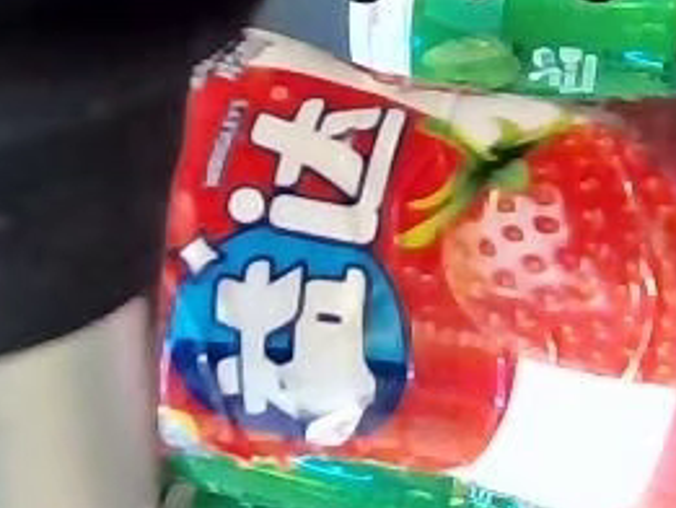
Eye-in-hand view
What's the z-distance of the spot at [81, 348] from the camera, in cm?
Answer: Its depth is about 7.1 cm.
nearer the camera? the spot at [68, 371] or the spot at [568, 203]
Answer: The closer one is the spot at [68, 371].
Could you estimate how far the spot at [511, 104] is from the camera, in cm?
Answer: It's roughly 11.6 cm from the lens.
